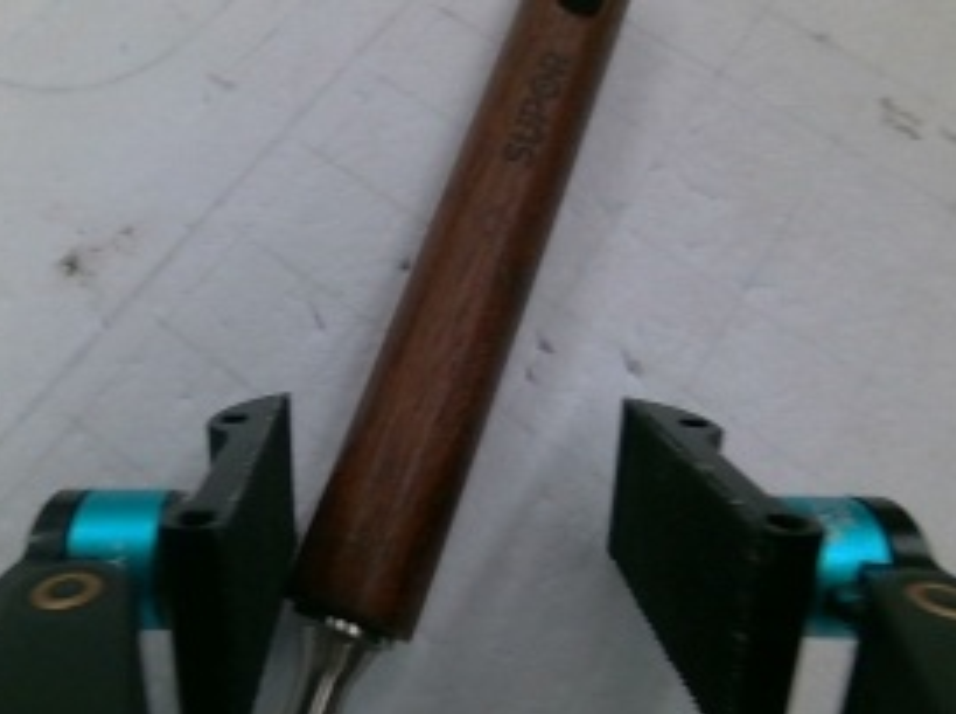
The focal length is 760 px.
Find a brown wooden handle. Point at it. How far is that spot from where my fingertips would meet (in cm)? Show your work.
Where the fingertips would meet: at (446, 470), depth ≈ 11.4 cm
Brown wooden handle: at (379, 530), depth ≈ 9.2 cm
Forward = object depth - fingertip depth = 9.2 - 11.4 = -2.2 cm
Right of the fingertips ≈ -1.0 cm
Down from the fingertips ≈ 0.6 cm
Distance = √(forward² + right² + down²) = √((-2.2)² + (-1.0)² + 0.6²) = 2.5 cm
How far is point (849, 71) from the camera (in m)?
0.141
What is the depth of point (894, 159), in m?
0.136
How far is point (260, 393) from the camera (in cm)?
11.5
